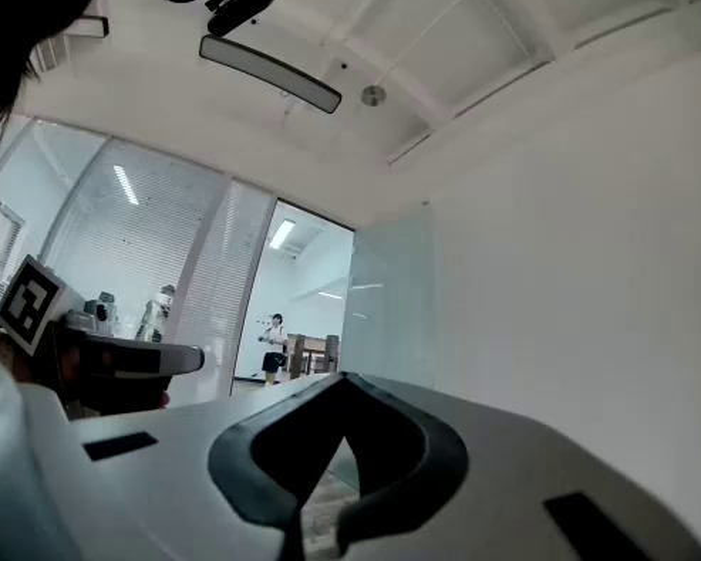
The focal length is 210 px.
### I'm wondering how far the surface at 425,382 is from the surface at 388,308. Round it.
0.6m

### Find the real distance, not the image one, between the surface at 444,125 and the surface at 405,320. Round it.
2.3m

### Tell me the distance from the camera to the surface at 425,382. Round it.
1.3m

